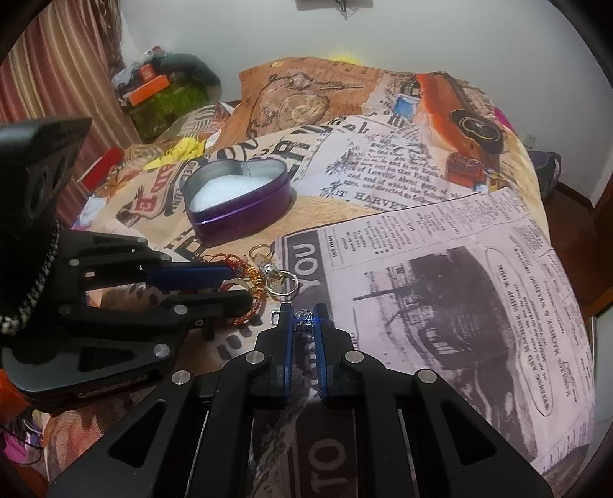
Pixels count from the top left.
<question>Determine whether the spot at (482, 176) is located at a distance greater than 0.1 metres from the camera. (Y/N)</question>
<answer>Y</answer>
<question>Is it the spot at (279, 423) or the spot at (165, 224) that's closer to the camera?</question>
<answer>the spot at (279, 423)</answer>
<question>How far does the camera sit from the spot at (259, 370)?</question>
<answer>0.073 metres</answer>
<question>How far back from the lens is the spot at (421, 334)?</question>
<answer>0.117 metres</answer>
